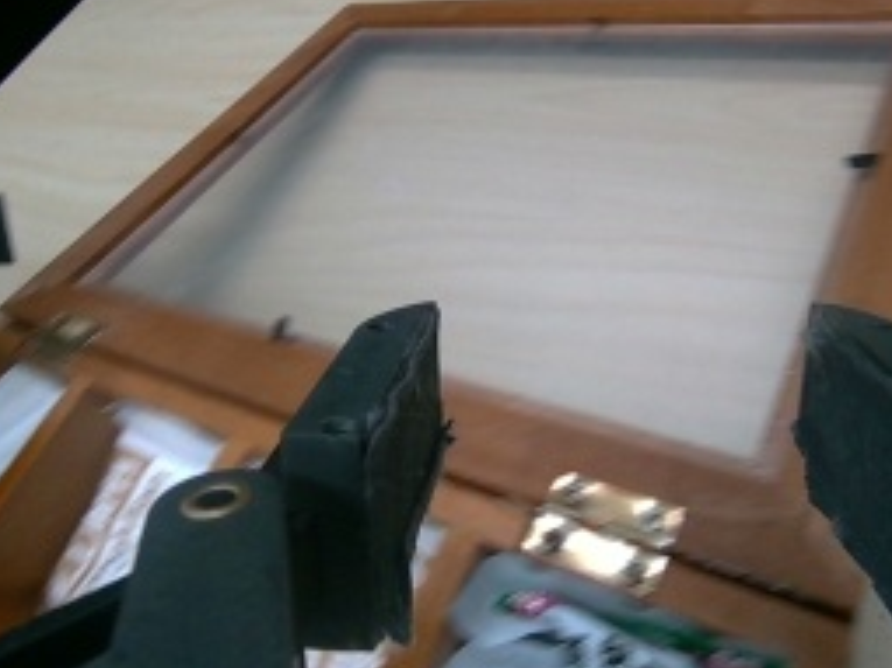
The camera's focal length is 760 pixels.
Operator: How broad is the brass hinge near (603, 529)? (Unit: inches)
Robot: 0.6 inches.
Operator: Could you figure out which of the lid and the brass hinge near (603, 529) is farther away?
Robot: The lid.
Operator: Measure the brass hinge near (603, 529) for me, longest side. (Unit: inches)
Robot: 0.9 inches.
